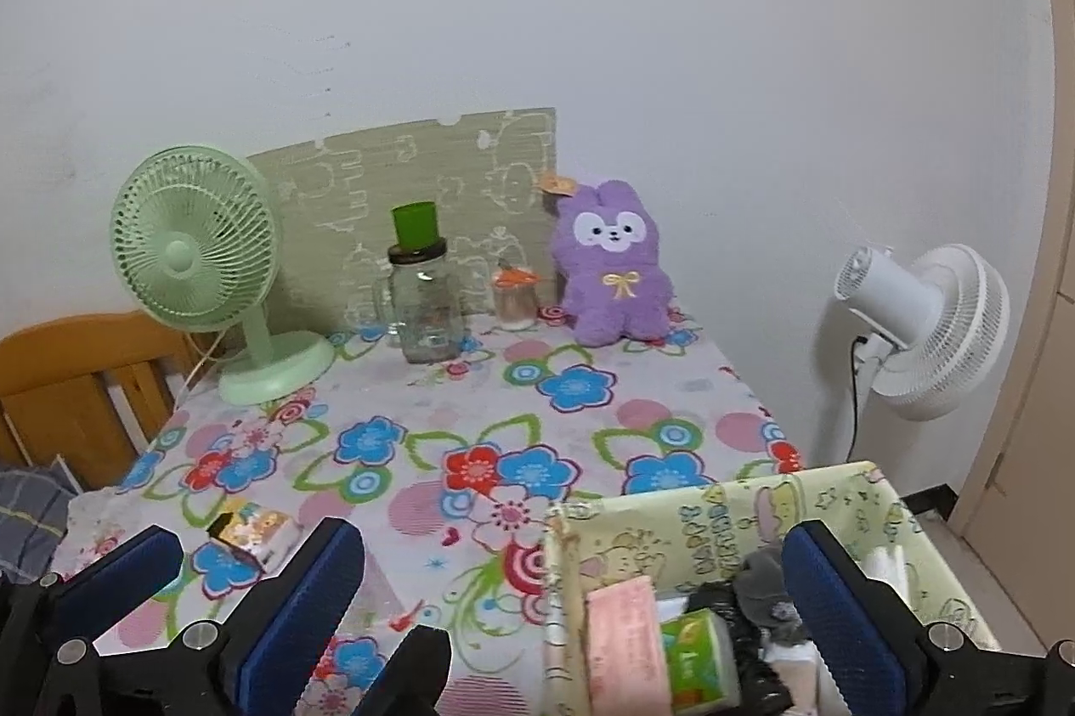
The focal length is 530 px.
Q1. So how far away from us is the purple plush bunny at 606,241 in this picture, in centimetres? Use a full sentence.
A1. In camera coordinates, the purple plush bunny at 606,241 has a depth of 62 cm.

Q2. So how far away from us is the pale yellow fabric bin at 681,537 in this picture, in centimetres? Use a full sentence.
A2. In camera coordinates, the pale yellow fabric bin at 681,537 has a depth of 27 cm.

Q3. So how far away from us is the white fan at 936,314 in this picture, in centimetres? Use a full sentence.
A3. In camera coordinates, the white fan at 936,314 has a depth of 62 cm.

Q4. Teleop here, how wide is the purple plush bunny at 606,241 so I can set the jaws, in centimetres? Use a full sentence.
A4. To fit around the purple plush bunny at 606,241, the fingers should spread 12 cm.

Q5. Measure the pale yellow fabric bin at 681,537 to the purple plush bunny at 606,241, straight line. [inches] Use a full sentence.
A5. A straight line from the pale yellow fabric bin at 681,537 to the purple plush bunny at 606,241 would be 17 in long.

